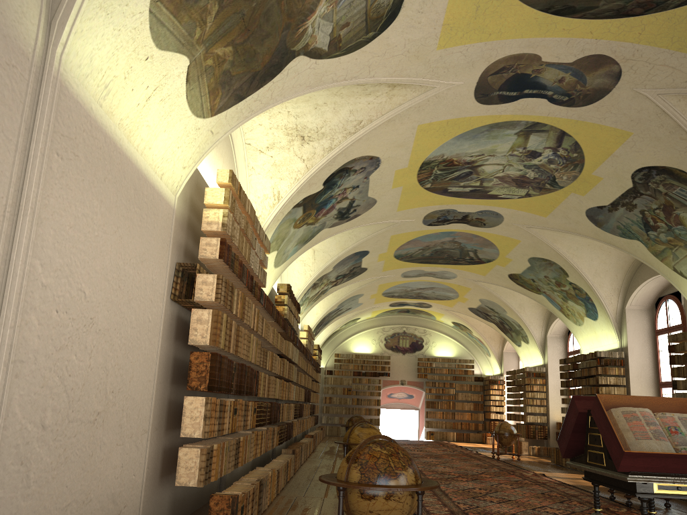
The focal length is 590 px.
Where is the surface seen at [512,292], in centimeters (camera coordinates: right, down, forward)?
(736, 102, 2594)

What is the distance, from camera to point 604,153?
12712 mm

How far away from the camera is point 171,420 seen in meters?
7.97

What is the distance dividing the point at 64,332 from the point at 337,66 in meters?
5.63

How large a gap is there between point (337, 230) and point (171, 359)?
29.8 ft

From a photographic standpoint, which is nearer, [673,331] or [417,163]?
[417,163]

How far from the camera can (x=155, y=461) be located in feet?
24.2

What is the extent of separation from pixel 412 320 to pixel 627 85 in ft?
90.9

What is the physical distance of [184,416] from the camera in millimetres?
7326

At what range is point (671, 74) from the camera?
32.1ft

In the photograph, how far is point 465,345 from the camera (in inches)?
1453

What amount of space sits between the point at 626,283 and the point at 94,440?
18.0 m

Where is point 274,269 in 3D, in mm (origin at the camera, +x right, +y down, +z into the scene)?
(-1695, 13, 14660)

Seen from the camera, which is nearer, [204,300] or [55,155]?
[55,155]

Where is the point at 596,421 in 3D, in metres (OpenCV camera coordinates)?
(2.68, 1.61, 6.29)

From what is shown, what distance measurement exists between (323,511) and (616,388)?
12639 millimetres

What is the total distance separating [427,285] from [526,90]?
17.8 metres

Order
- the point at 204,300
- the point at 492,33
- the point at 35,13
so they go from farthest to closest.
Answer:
the point at 492,33
the point at 204,300
the point at 35,13

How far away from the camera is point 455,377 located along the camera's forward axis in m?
35.6

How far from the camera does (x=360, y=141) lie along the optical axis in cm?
1152

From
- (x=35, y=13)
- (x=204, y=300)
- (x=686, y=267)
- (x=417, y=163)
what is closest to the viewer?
(x=35, y=13)

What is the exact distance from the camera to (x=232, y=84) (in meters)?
7.25
